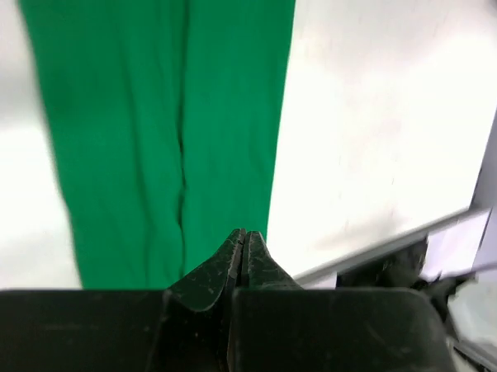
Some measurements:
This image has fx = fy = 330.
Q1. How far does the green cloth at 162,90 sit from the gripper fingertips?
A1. 179 millimeters from the fingertips.

